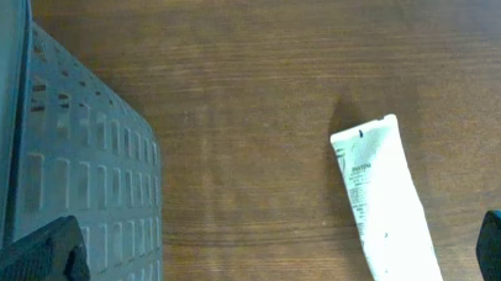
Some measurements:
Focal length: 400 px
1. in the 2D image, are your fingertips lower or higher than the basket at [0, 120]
The fingertips are lower in the 2D image.
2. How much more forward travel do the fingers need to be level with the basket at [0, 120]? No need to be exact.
Around 5 cm forward.
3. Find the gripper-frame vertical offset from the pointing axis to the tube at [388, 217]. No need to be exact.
The gripper should go 18 cm down.
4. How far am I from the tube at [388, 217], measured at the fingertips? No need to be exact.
Around 29 cm to the tube at [388, 217].
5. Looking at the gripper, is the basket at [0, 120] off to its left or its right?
Looks like left.
